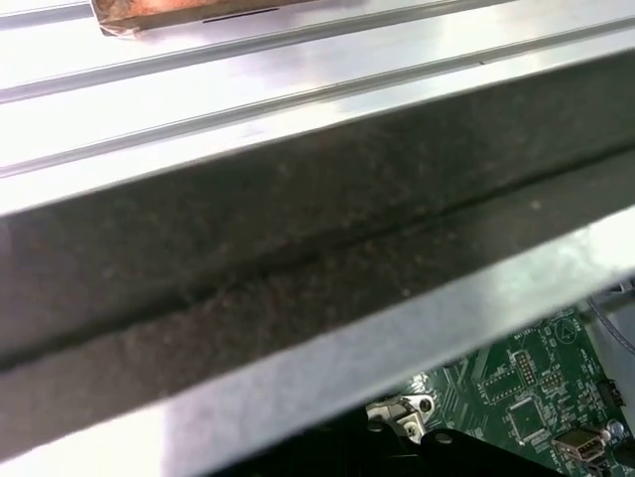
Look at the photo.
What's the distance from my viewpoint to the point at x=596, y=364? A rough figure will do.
Roughly 0.20 m
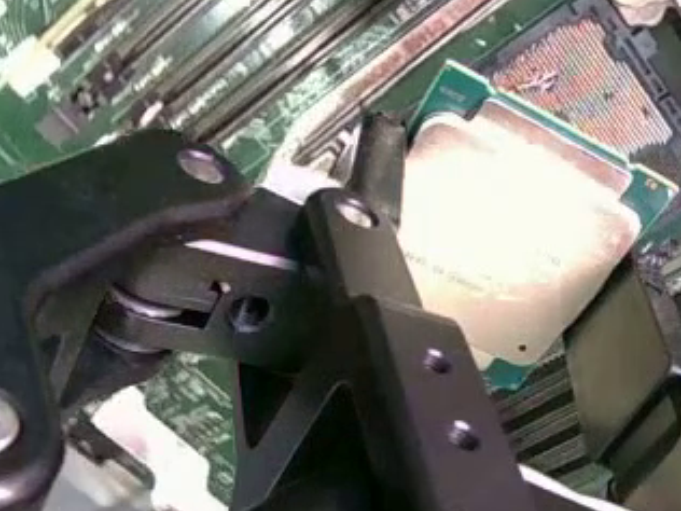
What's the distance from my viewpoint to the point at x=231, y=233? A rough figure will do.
Roughly 0.11 m
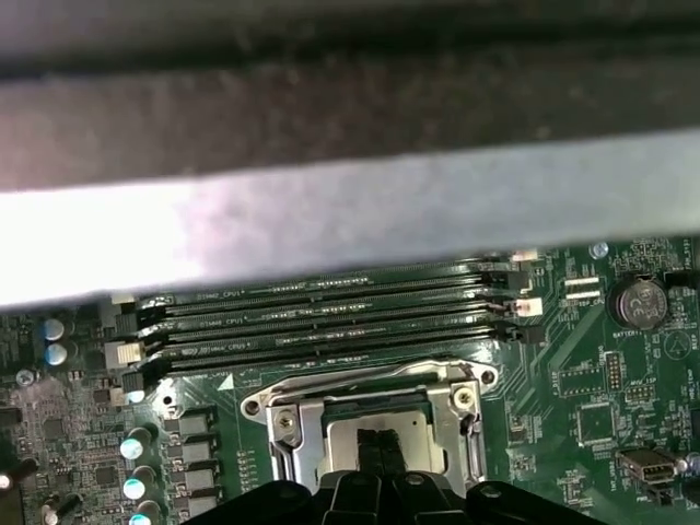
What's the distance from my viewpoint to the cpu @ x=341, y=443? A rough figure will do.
Roughly 0.16 m
